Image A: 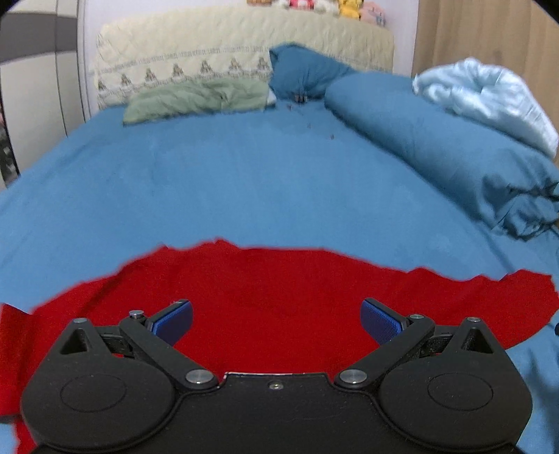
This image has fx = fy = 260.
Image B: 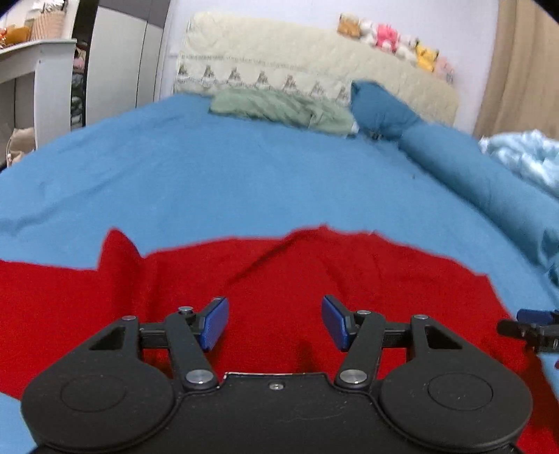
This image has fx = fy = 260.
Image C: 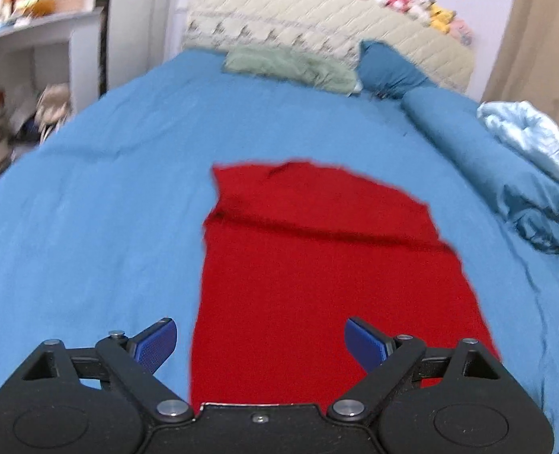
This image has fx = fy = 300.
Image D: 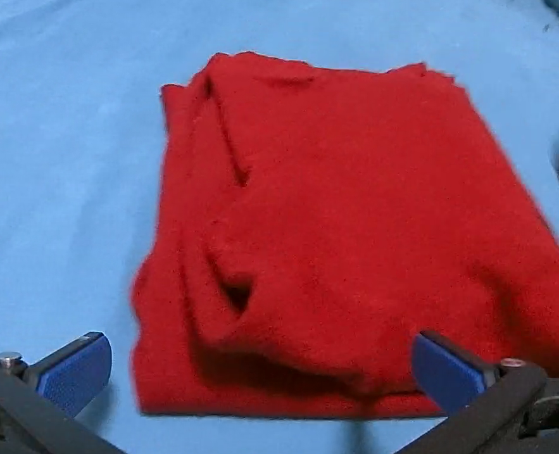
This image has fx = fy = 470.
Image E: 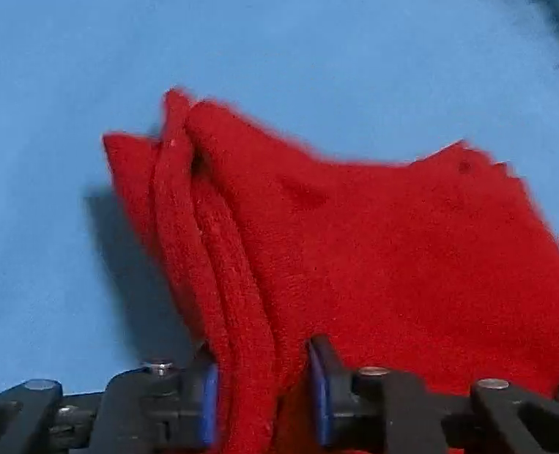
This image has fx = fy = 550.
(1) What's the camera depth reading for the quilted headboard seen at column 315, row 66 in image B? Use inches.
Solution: 47.0 inches
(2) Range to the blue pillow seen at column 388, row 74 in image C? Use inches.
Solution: 54.7 inches
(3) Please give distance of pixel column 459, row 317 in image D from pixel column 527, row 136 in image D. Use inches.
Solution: 11.3 inches
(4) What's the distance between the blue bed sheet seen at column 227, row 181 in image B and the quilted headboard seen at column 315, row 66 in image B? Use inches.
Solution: 47.5 inches
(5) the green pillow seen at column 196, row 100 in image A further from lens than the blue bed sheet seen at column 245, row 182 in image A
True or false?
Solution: true
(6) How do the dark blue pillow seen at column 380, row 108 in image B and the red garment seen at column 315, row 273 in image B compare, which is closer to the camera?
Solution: the red garment
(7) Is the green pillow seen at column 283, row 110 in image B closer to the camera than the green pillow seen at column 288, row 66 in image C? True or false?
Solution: true
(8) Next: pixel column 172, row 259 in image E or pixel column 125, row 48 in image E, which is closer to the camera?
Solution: pixel column 172, row 259 in image E
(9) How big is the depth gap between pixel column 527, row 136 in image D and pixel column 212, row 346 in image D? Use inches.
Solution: 9.0 inches
